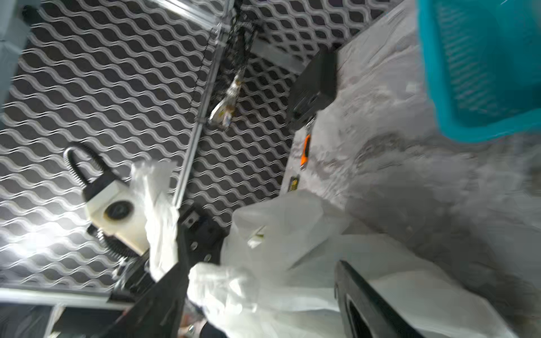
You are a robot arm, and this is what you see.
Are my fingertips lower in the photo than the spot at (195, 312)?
no

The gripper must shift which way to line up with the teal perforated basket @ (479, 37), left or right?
right

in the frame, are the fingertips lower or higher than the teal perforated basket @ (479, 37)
lower

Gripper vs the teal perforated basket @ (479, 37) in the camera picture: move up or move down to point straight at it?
up

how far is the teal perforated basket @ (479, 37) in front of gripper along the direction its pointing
25.1 cm

